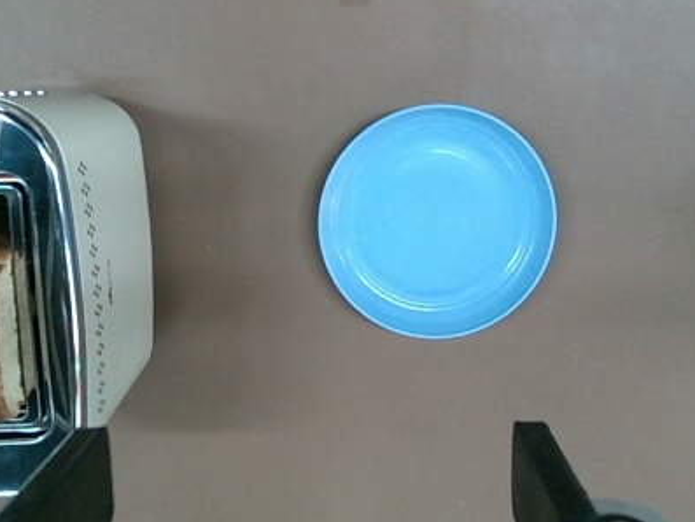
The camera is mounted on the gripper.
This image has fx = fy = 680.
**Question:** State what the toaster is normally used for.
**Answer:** Browning slices of bread.

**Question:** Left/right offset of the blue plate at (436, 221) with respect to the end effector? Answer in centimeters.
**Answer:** right by 7.5

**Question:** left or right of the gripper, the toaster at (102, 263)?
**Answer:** left

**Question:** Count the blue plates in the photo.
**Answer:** There is one blue plate.

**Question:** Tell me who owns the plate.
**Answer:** Can't tell from the photo.

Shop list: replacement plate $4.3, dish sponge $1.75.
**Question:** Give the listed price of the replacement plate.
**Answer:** $4.3

